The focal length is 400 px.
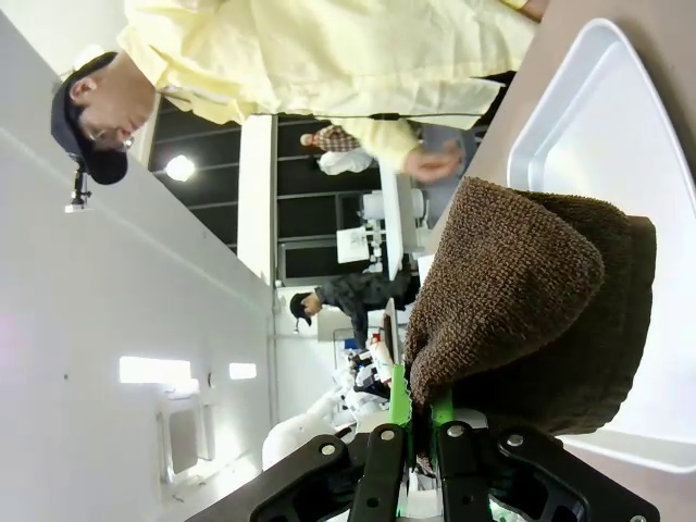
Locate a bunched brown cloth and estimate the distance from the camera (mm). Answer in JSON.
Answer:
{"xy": [522, 295], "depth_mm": 94}

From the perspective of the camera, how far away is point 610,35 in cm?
23.5

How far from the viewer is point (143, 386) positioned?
2.393m

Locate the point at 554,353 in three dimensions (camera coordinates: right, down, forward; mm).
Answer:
(70, 27, 117)

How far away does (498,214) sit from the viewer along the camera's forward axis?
10.0 cm

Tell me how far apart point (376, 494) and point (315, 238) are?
613.9cm

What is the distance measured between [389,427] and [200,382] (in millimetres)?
3598

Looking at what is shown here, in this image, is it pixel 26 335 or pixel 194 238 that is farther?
pixel 194 238

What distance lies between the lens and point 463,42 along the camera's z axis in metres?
0.540

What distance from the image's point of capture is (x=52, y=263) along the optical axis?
1.639 meters

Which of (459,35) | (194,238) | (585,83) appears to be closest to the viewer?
(585,83)

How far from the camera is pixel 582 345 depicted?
114mm

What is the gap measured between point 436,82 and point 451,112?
0.088 m

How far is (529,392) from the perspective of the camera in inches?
4.72

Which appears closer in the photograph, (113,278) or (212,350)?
(113,278)

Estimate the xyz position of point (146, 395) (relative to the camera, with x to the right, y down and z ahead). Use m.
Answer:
(-1.345, 0.838, 2.414)

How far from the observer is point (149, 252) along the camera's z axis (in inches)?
106.92

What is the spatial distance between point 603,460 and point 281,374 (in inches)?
225.57
